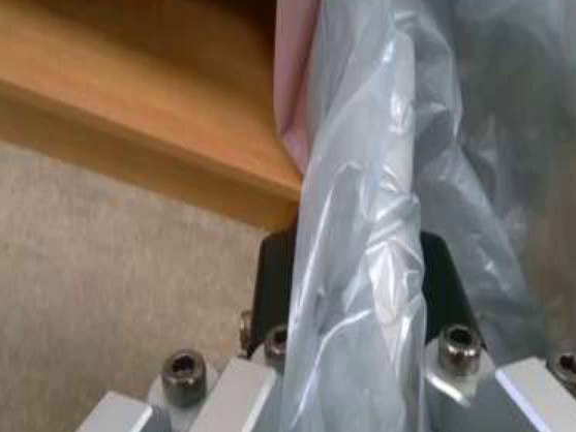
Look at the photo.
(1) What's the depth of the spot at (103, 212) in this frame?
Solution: Relative to the camera, the spot at (103, 212) sits at a depth of 18.8 in.
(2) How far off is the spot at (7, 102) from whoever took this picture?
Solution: The distance from the camera to the spot at (7, 102) is 17.4 in.
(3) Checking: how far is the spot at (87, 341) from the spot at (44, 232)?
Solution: Taking depth into account, the spot at (87, 341) and the spot at (44, 232) are 3.5 in apart.
